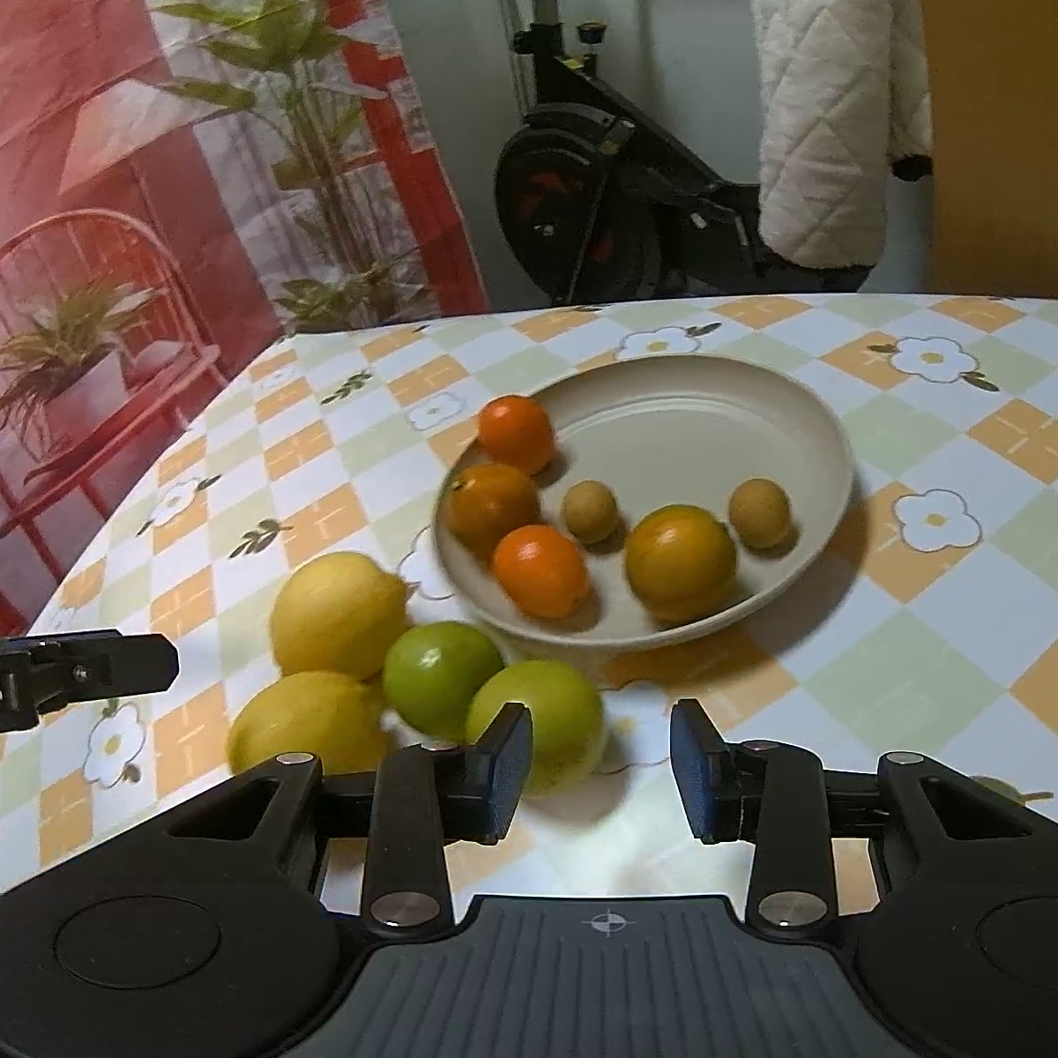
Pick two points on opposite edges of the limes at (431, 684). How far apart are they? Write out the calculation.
Physical size ≈ 4.4 cm
Edge pixels: (409, 726), (465, 623)
Size in the image = √((465 − 409)² + (726 − 623)²) = 117 px
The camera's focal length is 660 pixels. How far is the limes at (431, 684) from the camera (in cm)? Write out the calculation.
Distance = focal length × physical size ÷ size in the image = 660 × 4.4 ÷ 117 = 24.8 cm
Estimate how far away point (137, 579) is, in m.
0.391
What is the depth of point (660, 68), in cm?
111.7
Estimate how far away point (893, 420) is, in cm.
32.0
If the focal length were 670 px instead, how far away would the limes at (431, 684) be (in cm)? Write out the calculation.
Distance = focal length × physical size ÷ size in the image = 670 × 4.4 ÷ 117 = 25.2 cm
